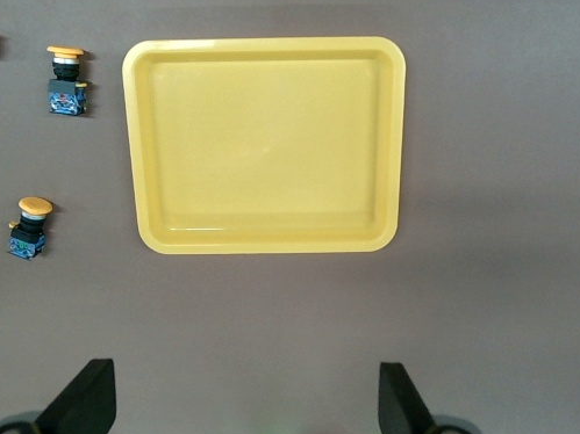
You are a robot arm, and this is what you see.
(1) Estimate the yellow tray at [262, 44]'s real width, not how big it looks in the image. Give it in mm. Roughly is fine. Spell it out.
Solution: three hundred thirty-six millimetres
